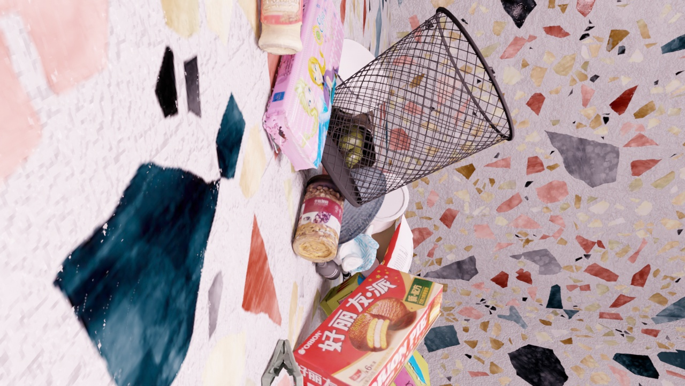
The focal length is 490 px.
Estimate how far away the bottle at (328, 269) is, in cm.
78.6
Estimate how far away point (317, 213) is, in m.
0.615
